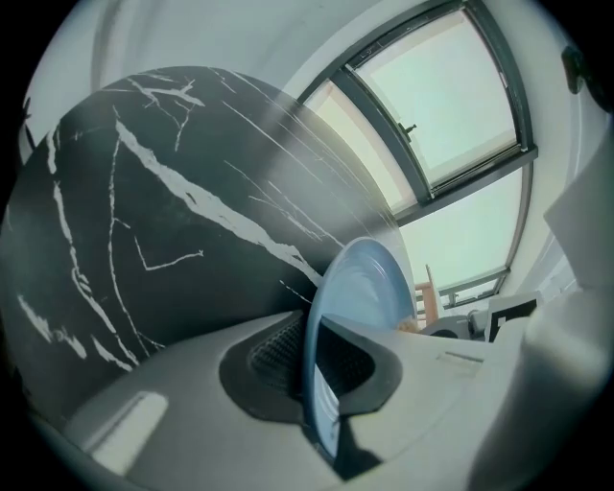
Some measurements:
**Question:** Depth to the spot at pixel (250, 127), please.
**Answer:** 154 mm

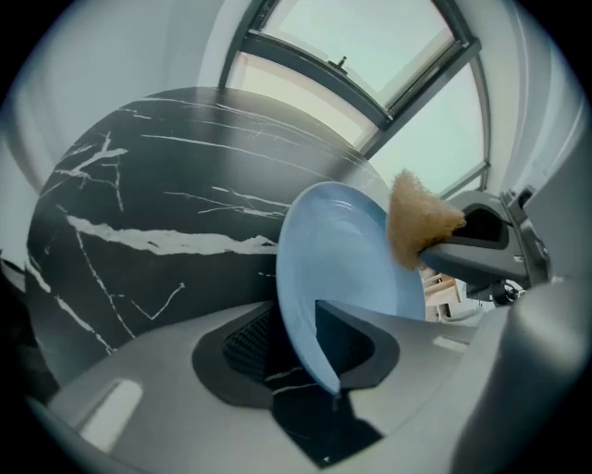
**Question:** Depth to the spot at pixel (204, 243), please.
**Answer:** 102 mm

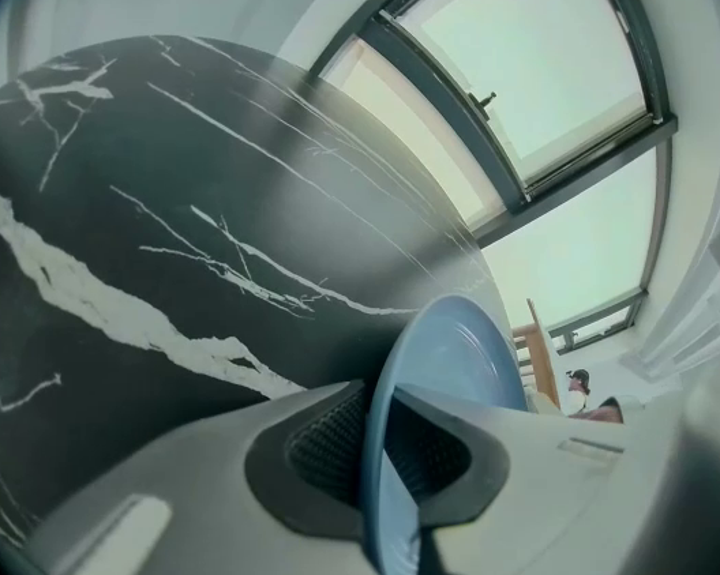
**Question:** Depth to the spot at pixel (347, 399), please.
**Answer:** 87 mm

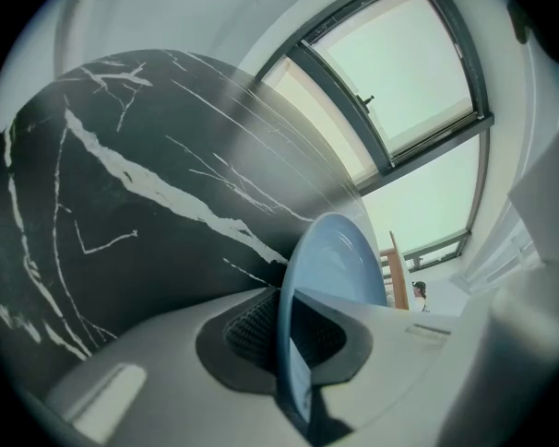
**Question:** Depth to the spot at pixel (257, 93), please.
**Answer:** 259 mm

